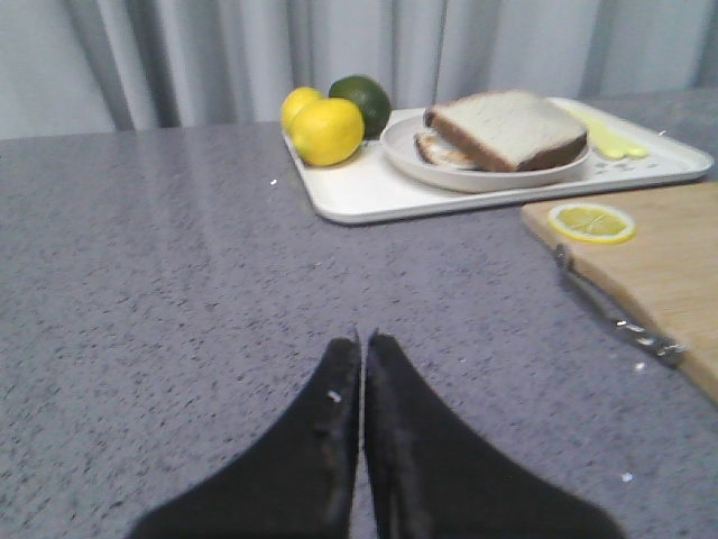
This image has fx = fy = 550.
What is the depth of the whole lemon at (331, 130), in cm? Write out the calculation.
Real size ≈ 7.2 cm
Opposite edges: (293, 143), (361, 120)
Size in the image = sqrt((361 - 293)^2 + (143 - 120)^2) = 72 px
Distance from the camera = focal length * real size / size in the image = 550 * 7.2 / 72 = 55.0 cm
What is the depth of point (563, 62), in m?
0.773
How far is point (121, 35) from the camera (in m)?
0.621
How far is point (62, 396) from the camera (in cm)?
28.3
